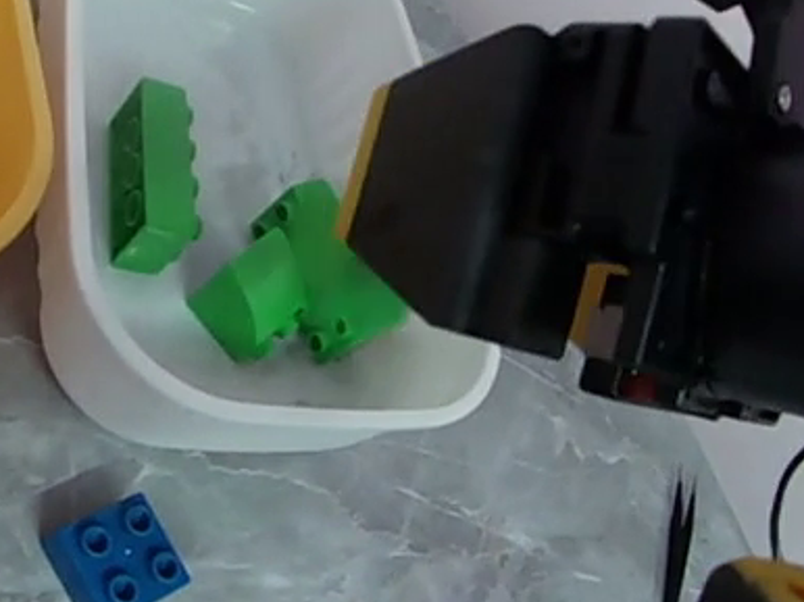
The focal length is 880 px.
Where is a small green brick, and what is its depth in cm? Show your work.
Location: (151, 148)
Edge pixels: (154, 80), (154, 271)
Apparent size = 271 - 80 = 191 px
Physical size ≈ 7.0 cm
Depth = focal length · physical size / apparent size = 880 · 7.0 / 191 = 32.3 cm
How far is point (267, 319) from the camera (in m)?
0.307
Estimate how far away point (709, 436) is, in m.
0.477
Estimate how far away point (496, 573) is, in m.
0.337
